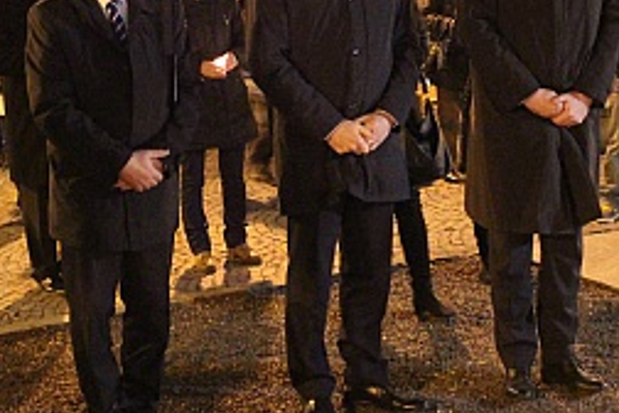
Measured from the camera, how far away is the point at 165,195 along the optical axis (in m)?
5.27

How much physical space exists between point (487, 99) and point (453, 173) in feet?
16.2

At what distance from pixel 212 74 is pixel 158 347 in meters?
2.78

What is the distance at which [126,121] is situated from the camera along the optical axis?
203 inches

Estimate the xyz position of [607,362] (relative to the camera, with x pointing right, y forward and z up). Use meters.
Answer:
(1.35, 6.42, -0.70)

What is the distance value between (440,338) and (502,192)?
47.4 inches

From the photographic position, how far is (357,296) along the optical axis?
575 cm

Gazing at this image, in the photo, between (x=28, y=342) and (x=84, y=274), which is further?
(x=28, y=342)

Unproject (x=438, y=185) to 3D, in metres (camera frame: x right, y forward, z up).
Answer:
(0.99, 10.92, 0.16)

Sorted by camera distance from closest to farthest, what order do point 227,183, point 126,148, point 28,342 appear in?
point 126,148 → point 28,342 → point 227,183

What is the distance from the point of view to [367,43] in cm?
553

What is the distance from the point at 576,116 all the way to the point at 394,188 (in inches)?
33.0

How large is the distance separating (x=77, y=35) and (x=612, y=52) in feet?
7.55

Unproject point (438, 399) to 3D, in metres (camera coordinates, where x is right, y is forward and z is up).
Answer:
(0.54, 5.95, -0.81)

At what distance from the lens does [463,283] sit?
797 cm

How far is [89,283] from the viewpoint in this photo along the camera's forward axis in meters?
5.17

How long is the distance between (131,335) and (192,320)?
1.98 m

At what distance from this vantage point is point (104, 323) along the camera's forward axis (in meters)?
5.25

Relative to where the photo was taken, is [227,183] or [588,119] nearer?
[588,119]

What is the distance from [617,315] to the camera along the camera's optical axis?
7.19 m

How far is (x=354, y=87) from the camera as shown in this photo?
5.52 meters

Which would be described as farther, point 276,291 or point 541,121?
point 276,291

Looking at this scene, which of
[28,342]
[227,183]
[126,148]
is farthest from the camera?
[227,183]
